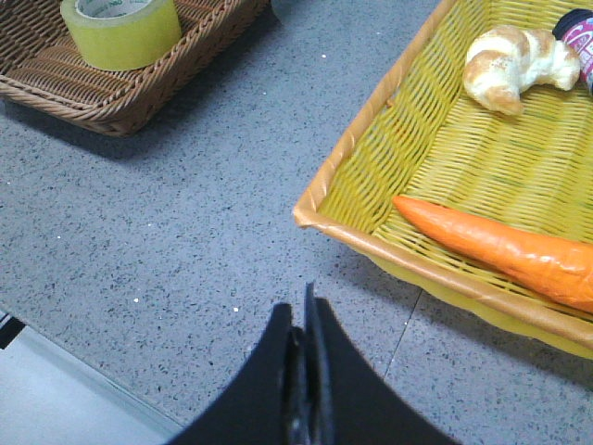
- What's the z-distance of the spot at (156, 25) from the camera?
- About 45.4 cm.
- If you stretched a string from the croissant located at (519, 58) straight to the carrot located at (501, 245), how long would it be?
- Roughly 19.1 cm.
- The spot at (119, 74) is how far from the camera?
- About 47.3 cm.
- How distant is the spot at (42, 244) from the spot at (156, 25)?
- Roughly 23.6 cm in a straight line.
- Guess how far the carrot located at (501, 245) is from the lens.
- Roughly 28.8 cm.
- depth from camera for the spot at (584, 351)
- Estimated at 24.3 cm.
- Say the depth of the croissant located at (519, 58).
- It's about 39.0 cm away.
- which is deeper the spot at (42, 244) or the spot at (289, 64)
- The spot at (289, 64) is the farther one.
